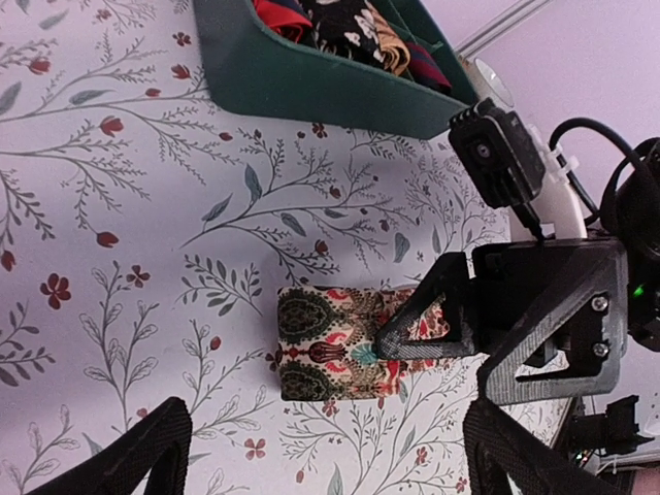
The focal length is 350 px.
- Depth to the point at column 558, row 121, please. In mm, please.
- 581 millimeters
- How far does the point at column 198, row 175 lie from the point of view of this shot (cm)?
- 21.1 centimeters
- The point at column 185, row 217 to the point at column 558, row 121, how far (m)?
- 0.714 meters
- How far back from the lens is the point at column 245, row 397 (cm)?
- 18.1 centimeters
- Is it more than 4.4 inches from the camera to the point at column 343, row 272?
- Yes
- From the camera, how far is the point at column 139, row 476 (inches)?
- 2.4 inches
